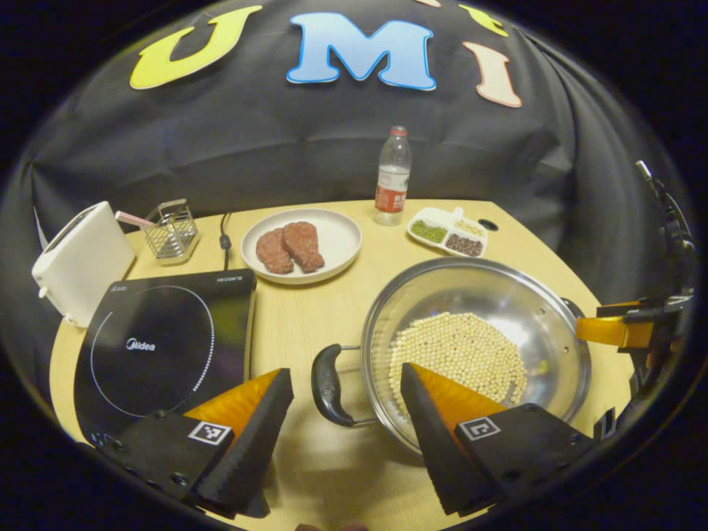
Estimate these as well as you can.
Input: Need depth of the point at <169, 167> from the camera.
Output: 37.6 centimeters
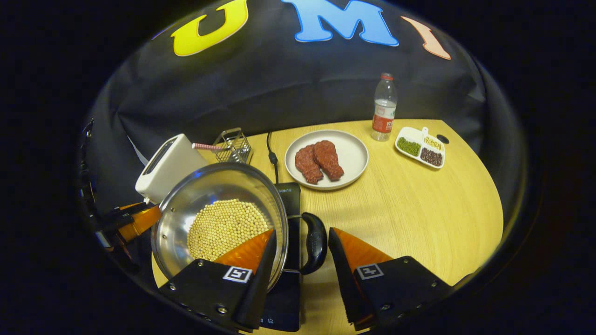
Input: Need depth of the point at <348, 149> from the camera.
Output: 39.5 centimeters
